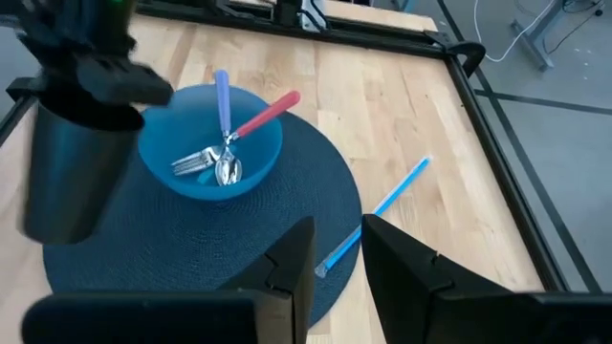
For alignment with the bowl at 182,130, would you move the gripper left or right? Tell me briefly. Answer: For the bowl at 182,130, it's left.
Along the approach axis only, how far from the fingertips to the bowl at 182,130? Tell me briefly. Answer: The bowl at 182,130 is 32.0 cm ahead.
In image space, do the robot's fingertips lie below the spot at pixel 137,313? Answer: No.
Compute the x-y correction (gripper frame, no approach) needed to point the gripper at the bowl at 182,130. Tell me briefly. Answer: You'd move 18.2 cm left and 3.7 cm down.
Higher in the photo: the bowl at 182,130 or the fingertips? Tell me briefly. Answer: In the photo, the bowl at 182,130 appears higher than the fingertips.
